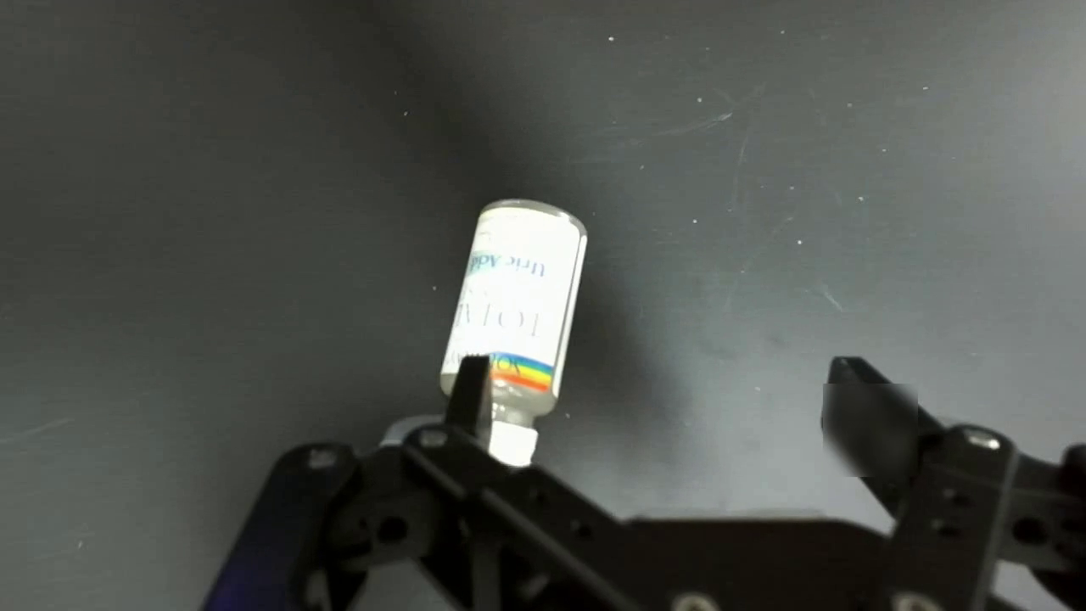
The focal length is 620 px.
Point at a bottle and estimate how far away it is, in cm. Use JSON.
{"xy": [522, 277], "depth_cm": 25.0}
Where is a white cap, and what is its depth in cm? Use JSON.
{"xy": [514, 438], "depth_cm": 24.0}
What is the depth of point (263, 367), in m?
0.280
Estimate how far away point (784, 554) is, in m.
0.088
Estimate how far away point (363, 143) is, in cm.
31.1
